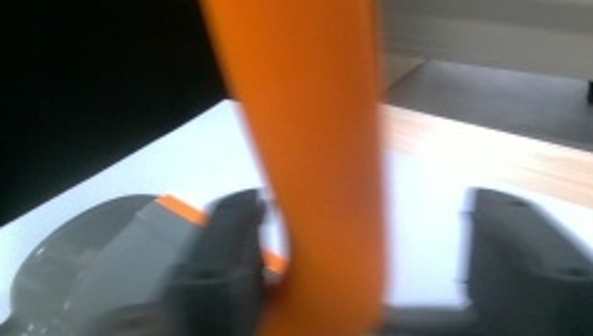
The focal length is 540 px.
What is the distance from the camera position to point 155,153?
540 millimetres

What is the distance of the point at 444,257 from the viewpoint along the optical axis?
34.5 cm

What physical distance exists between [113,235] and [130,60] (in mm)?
597

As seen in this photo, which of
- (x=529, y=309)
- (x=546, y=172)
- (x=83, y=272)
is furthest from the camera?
(x=546, y=172)

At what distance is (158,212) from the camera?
439mm

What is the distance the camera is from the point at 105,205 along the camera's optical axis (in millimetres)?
432

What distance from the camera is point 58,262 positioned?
382 mm

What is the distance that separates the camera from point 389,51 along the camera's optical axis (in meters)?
1.773

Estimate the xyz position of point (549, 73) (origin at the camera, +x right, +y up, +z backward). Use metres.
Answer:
(0.675, 0.252, -1.432)

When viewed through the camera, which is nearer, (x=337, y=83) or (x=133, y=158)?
(x=337, y=83)

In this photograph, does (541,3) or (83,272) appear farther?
(541,3)

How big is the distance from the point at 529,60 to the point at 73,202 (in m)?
1.316

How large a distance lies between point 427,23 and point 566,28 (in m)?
0.402

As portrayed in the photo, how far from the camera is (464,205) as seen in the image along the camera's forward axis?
38.6cm

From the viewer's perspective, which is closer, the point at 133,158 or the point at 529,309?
the point at 529,309

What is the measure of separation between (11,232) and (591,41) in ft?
4.396

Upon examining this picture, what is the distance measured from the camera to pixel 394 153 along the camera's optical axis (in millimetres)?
464

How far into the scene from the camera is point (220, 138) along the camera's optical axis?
0.542 metres

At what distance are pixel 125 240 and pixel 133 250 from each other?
0.051 feet

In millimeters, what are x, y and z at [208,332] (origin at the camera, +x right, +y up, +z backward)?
(-12, -23, -76)

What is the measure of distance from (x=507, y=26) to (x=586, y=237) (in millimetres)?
1252

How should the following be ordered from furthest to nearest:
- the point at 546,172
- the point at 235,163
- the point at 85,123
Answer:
the point at 85,123 → the point at 235,163 → the point at 546,172

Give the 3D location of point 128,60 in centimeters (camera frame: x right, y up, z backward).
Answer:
(-28.6, 18.2, -94.8)
